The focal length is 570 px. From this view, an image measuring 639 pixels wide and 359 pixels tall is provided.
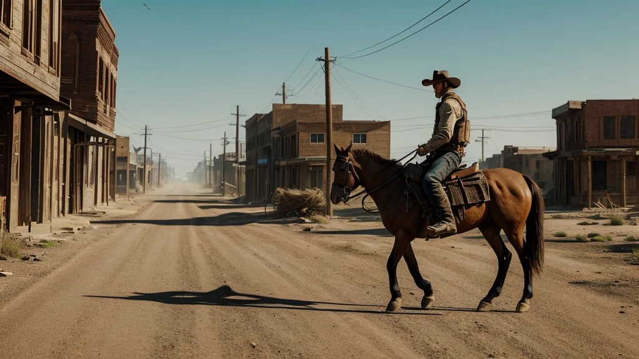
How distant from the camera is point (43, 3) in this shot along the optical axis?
53.9 feet

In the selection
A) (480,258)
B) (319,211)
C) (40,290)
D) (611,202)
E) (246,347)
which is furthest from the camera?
(611,202)

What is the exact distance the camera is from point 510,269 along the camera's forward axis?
36.4 feet

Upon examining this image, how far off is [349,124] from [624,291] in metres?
33.4

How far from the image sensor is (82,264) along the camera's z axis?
11.5 meters

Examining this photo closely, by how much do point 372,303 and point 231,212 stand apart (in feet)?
87.1

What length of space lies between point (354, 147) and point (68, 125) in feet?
64.9

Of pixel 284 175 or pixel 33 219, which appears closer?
pixel 33 219

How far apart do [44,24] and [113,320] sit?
1287cm

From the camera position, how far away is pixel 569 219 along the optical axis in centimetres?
2505

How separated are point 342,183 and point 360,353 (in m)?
3.07

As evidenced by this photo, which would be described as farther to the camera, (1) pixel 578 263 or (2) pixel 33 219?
(2) pixel 33 219

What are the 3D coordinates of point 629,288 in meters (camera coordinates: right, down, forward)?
(4.82, 1.70, 8.88)

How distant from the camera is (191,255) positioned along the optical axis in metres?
13.0

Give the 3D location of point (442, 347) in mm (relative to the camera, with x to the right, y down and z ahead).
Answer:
(1240, 1691, 5750)

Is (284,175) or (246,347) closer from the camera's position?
(246,347)

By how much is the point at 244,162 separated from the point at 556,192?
106ft

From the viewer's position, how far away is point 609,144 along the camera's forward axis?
3406 cm

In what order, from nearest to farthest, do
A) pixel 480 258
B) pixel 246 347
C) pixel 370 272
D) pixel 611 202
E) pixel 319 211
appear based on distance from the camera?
1. pixel 246 347
2. pixel 370 272
3. pixel 480 258
4. pixel 319 211
5. pixel 611 202

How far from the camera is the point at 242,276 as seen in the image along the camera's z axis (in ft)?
33.4

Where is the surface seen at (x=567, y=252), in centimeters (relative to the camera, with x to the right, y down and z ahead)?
(618, 181, 1425)

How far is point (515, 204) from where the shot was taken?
791 cm

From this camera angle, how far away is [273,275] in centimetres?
1037
